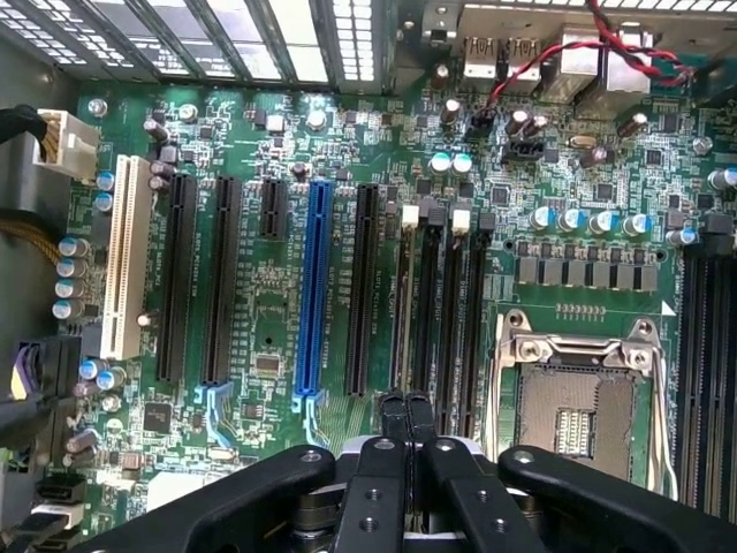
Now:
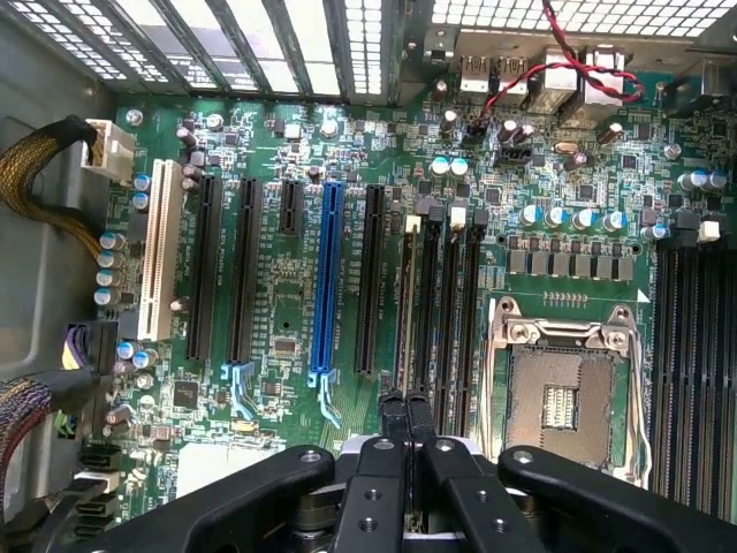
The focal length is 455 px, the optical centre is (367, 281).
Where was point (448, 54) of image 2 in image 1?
[450, 35]
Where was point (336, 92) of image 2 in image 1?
[324, 79]
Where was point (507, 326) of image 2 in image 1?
[515, 342]
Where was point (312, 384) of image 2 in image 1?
[297, 409]
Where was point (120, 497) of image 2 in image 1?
[84, 531]
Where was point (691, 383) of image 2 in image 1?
[722, 406]
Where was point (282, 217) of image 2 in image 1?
[263, 220]
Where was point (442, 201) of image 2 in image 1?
[443, 202]
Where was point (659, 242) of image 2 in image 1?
[686, 248]
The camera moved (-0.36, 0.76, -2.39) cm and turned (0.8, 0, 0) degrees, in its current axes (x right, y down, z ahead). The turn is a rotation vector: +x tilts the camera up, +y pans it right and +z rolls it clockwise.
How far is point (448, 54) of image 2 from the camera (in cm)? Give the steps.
Match in image 1: (450, 35)
Lens distortion: small
Without the rotation = (450, 35) rotated by (-0.8, 0, 0) degrees = (449, 43)
Parallax in y = 43 − 54 = -11 px
Pixels from centre = 43 − 281 = -238 px
Depth = (focal length × move down − pixels from centre × move ahead) / parallax = (455 × 0.76 − (-238) × (-2.39)) / (-11) = (345.8 − 568.82) / (-11) = -223.02 / (-11) = 20.3 cm
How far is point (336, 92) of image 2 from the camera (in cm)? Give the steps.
Match in image 1: (324, 79)
Lens distortion: small
Without the rotation = (324, 79) rotated by (-0.8, 0, 0) degrees = (324, 87)
Parallax in x = 324 − 336 = -12 px
Pixels from centre = 324 − 367 = -43 px
Depth = (focal length × move right − pixels from centre × move ahead) / parallax = (455 × (-0.36) − (-43) × (-2.39)) / (-12) = (-163.8 − 102.77) / (-12) = -266.57 / (-12) = 22.2 cm
